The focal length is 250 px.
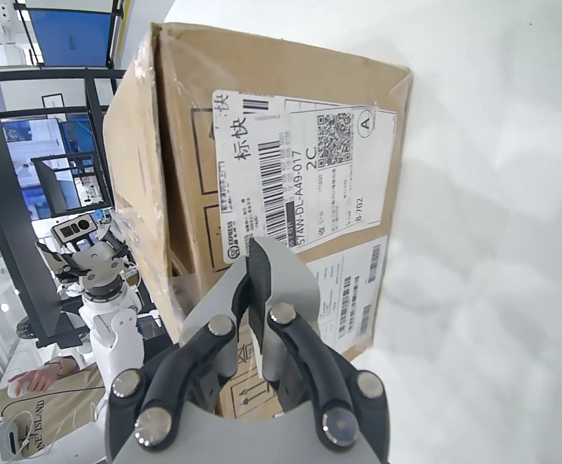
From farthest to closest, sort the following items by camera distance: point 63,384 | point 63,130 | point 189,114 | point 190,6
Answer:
point 63,130, point 63,384, point 190,6, point 189,114

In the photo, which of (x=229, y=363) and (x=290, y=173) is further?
(x=290, y=173)

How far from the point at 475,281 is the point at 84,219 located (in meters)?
0.54

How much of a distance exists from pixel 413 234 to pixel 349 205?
0.07m

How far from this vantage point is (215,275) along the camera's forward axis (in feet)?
0.41

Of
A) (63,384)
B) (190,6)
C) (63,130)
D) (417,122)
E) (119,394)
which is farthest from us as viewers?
(63,130)

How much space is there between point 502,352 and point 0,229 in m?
1.01

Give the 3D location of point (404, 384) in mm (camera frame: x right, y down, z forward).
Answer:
(115, 143, 233)

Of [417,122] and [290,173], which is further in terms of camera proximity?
[417,122]

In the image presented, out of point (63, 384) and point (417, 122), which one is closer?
point (417, 122)

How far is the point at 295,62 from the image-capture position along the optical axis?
0.12 m

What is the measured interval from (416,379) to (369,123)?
0.708 ft

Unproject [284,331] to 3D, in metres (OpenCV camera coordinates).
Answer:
(0.001, 0.031, 0.074)

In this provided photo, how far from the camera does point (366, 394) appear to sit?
6.4 centimetres

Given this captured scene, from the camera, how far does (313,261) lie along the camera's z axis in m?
0.16

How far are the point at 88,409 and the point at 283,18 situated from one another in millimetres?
1125

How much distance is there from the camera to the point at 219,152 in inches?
4.33

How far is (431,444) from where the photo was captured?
0.727 feet

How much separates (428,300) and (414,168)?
0.332 ft

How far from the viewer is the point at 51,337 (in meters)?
0.71

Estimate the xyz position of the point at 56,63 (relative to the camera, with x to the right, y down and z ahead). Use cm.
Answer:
(-238.6, -181.0, 242.6)

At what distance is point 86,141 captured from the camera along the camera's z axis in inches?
100.21

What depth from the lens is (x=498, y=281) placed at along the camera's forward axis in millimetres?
160
